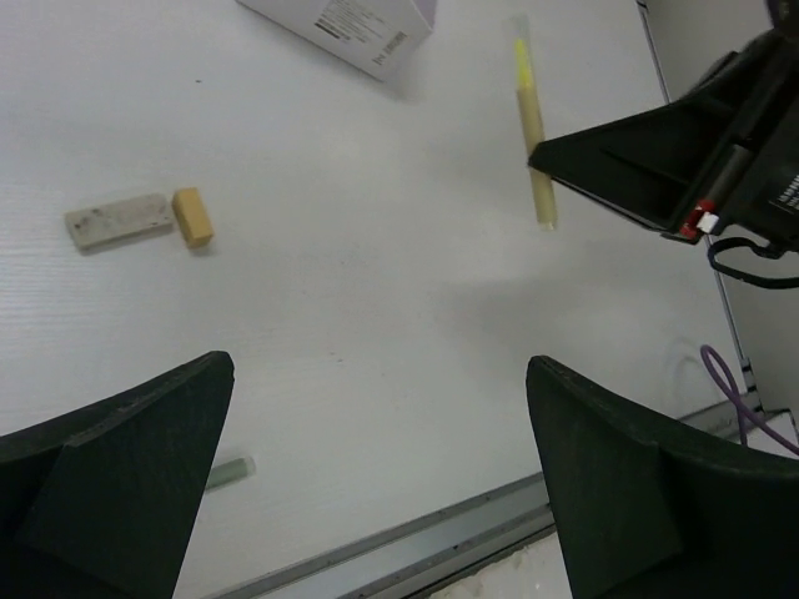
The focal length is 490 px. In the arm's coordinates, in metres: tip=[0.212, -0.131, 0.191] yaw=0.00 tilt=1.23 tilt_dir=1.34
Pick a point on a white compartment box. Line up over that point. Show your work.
White compartment box: at (372, 34)
Where the gripper would land: (224, 404)
Offset right in the image ~ 0.072 m
Offset up in the image ~ 0.283 m
Image right, in the arm's axes = (cos(yaw), sin(yaw)) = (cos(0.00), sin(0.00)) = (1.000, 0.000)
Image up, in the arm's axes = (-sin(yaw), cos(yaw)) = (0.000, 1.000)
Move = offset right * image right + offset up * image up = 0.072 * (1.000, 0.000) + 0.283 * (0.000, 1.000) = (0.072, 0.283) m
Target = tip + move = (0.212, -0.131) + (0.072, 0.283) = (0.284, 0.152) m
Length of the move = sqrt(0.072**2 + 0.283**2) = 0.292 m
Lined up before moving (within 0.02 m)? 0.292 >= 0.02, so no
